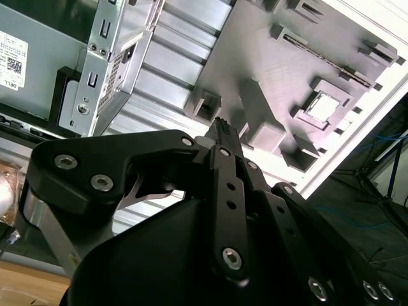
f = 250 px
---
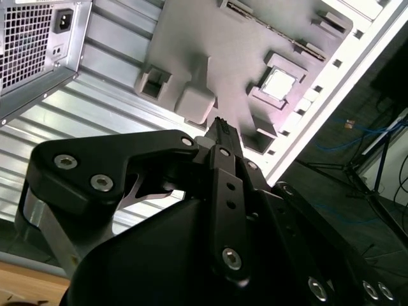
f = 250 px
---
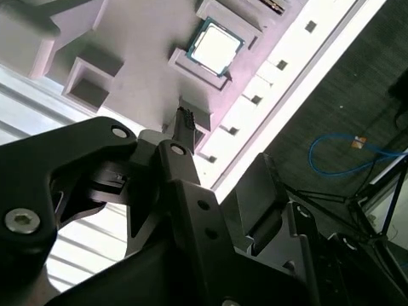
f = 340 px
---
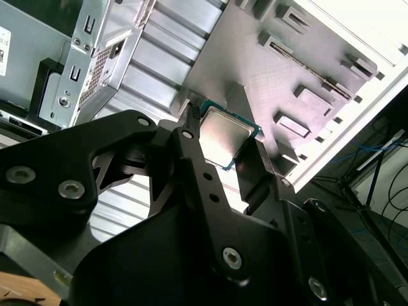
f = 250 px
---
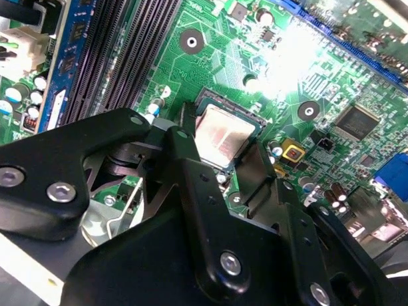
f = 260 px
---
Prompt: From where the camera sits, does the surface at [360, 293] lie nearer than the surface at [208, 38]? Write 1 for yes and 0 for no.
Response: 1

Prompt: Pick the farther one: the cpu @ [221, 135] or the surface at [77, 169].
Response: the cpu @ [221, 135]

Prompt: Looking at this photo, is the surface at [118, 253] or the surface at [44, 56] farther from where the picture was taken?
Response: the surface at [44, 56]

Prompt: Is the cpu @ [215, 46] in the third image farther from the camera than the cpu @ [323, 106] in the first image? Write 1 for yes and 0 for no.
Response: 0

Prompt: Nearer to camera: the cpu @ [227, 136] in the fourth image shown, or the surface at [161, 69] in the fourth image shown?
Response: the cpu @ [227, 136] in the fourth image shown

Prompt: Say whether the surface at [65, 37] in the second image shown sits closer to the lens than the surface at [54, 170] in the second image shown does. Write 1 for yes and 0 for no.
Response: 0

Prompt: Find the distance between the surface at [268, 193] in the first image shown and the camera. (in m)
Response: around 0.106 m

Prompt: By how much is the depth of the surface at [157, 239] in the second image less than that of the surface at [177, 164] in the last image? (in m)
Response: 0.026 m

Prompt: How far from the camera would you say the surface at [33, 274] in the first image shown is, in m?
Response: around 0.850 m

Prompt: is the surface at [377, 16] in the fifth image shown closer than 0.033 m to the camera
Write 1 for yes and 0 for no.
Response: 0

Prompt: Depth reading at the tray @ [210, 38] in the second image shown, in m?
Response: around 0.319 m

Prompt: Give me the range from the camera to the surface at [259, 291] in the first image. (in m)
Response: around 0.068 m

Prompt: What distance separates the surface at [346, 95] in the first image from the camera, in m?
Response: around 0.344 m

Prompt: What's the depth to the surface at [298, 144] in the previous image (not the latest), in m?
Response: around 0.407 m

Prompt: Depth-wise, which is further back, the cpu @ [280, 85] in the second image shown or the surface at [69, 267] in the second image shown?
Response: the cpu @ [280, 85] in the second image shown

